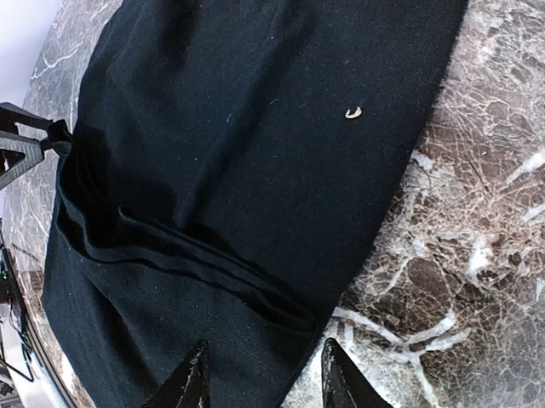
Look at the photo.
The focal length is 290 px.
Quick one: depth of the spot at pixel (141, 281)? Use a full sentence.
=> The camera is separated from the spot at pixel (141, 281) by 14.8 centimeters.
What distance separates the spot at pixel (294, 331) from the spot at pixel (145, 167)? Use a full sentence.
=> The straight-line distance between the spot at pixel (294, 331) and the spot at pixel (145, 167) is 12.4 centimeters.
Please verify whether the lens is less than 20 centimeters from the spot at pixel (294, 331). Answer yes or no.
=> Yes.
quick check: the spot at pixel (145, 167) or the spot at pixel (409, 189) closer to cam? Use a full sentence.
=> Between the spot at pixel (145, 167) and the spot at pixel (409, 189), the one more in the foreground is the spot at pixel (409, 189).
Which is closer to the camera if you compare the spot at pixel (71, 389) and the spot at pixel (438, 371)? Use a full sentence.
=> Between the spot at pixel (71, 389) and the spot at pixel (438, 371), the one closer to the camera is the spot at pixel (438, 371).
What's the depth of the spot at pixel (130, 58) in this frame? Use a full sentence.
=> The depth at the spot at pixel (130, 58) is 16.5 centimeters.
